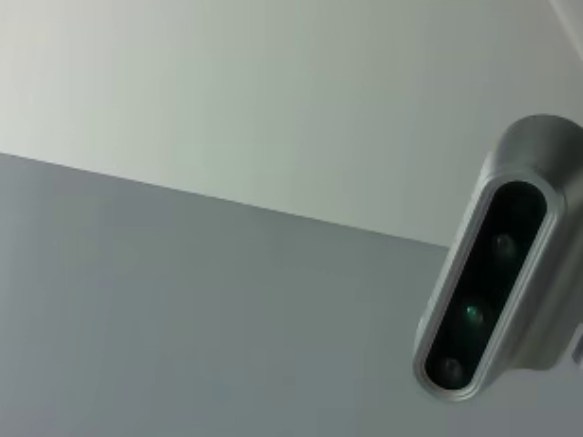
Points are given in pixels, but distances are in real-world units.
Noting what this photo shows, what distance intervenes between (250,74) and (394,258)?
1.216 metres

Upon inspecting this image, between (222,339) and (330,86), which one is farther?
(330,86)

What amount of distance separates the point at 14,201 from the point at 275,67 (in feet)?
3.739

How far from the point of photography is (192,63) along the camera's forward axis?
1.962 metres

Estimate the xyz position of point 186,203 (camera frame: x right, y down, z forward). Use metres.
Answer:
(-0.072, -0.011, 0.794)

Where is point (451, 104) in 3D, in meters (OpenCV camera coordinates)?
(0.248, -0.178, 1.864)

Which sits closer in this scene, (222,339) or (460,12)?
(222,339)

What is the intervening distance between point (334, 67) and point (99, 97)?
1.380ft

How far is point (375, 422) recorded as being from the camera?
760 millimetres

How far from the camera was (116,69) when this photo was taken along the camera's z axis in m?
2.002

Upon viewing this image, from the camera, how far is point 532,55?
1827 millimetres

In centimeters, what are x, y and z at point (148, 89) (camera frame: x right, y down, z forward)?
(-24.6, -22.3, 198.7)

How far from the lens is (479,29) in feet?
6.047

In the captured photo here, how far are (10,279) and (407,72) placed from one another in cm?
115.5

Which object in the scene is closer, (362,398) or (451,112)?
(362,398)

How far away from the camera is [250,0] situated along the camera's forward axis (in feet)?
6.329

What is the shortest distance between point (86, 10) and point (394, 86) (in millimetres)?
560

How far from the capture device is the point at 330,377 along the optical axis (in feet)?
2.517

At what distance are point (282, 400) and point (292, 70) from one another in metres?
1.203

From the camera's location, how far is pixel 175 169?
6.515 feet

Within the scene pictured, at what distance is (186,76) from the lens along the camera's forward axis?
1.967m
